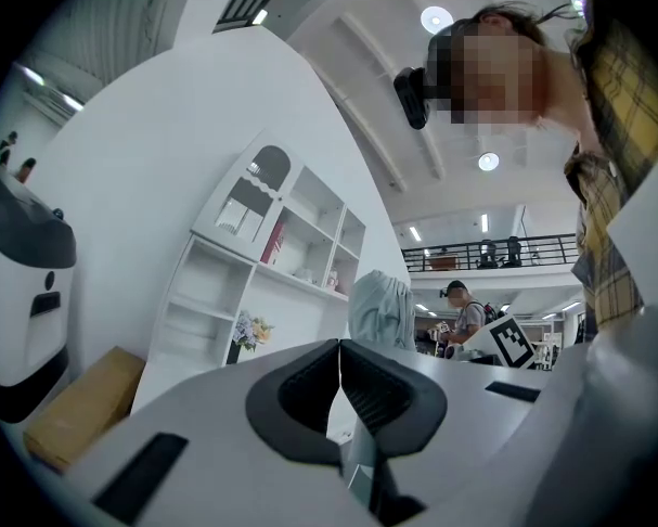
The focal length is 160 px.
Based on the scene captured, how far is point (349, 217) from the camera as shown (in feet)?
3.97

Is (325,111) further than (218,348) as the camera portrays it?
Yes

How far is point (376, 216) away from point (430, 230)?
16.269 ft

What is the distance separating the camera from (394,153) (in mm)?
4575

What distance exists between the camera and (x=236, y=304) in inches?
25.01

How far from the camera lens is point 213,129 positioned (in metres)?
0.70

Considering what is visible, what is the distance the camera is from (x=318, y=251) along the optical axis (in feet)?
3.52

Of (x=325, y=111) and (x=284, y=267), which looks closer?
(x=284, y=267)

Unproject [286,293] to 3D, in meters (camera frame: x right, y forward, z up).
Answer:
(-0.271, 1.027, -0.191)

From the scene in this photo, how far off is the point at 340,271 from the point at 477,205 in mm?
5905

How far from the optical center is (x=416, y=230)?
5.78 meters

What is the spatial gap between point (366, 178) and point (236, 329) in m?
2.03

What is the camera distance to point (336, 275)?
3.904 ft

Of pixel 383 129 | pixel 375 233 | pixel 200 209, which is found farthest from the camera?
pixel 383 129

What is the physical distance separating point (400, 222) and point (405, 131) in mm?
3099

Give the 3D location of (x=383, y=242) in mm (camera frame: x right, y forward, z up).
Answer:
(700, 2037, 274)

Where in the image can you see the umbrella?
[379,308]

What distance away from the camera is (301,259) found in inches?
44.02
